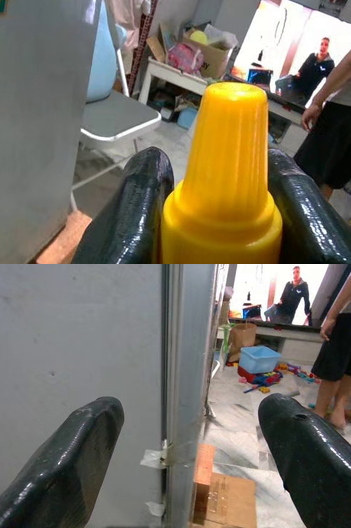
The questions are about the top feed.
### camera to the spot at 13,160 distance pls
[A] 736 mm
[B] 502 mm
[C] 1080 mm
B

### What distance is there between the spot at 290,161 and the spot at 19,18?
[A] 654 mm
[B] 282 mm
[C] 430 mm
C

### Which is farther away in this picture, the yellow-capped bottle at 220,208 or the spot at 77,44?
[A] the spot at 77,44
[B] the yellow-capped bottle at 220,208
A

